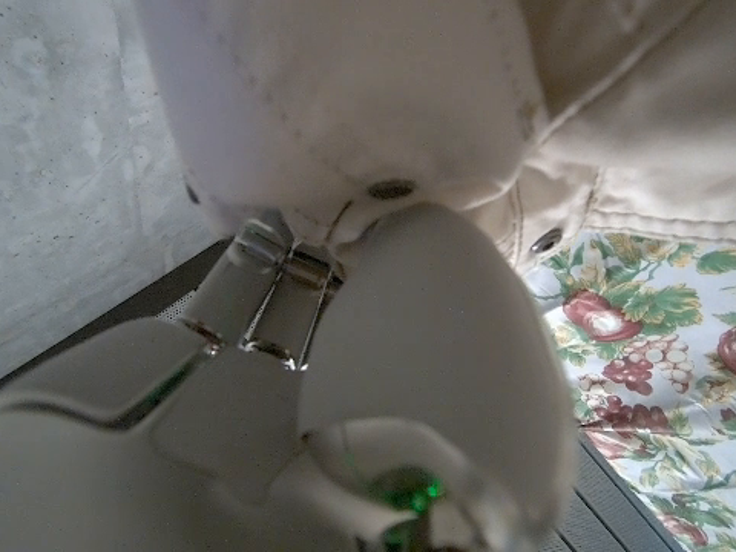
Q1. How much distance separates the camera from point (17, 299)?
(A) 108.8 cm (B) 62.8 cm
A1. (B) 62.8 cm

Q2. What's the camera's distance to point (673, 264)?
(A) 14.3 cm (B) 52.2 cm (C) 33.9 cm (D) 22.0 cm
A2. (C) 33.9 cm

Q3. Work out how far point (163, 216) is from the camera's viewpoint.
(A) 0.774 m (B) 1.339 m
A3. (A) 0.774 m

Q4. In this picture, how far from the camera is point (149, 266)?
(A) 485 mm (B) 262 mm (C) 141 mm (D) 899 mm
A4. (D) 899 mm

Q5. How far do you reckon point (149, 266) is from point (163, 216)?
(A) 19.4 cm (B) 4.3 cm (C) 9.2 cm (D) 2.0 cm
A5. (A) 19.4 cm

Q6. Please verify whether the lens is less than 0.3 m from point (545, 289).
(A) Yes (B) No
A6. (B) No

